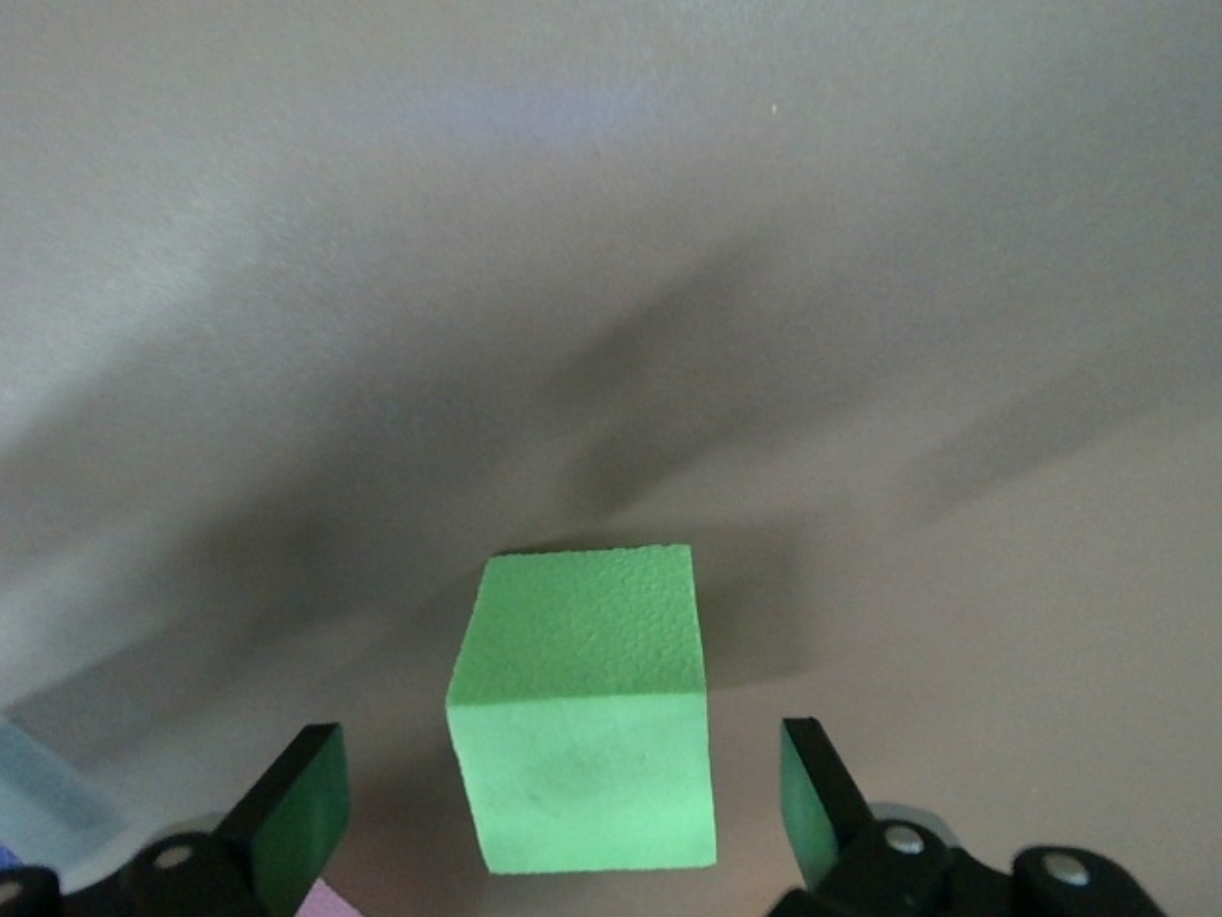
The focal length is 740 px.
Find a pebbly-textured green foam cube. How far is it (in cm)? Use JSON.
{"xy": [579, 698], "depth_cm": 16.6}
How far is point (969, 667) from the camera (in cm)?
23.8
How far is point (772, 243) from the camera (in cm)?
17.9
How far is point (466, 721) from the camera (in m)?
0.170
